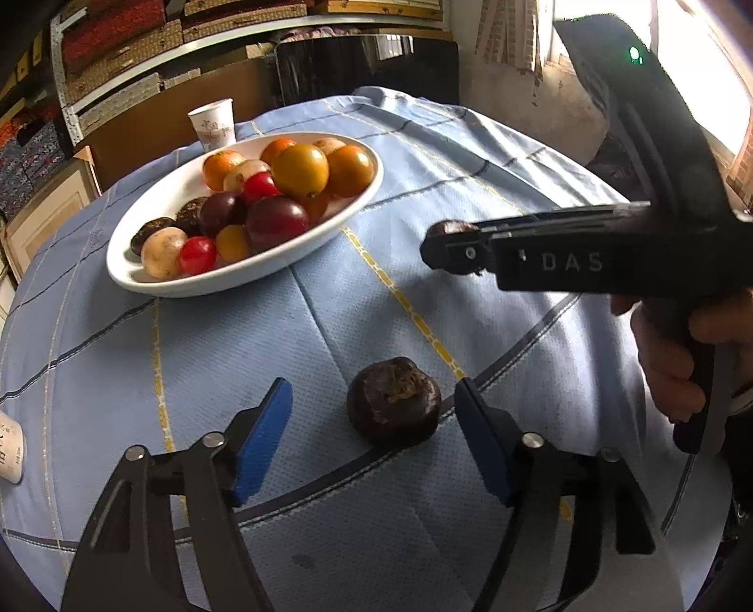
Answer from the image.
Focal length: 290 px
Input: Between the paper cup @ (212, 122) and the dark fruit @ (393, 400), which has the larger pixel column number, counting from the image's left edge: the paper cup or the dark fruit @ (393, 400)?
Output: the dark fruit
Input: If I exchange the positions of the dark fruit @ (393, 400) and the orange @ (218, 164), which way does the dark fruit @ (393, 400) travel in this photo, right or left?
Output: left
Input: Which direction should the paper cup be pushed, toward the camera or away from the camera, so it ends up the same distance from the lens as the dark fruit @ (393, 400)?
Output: toward the camera
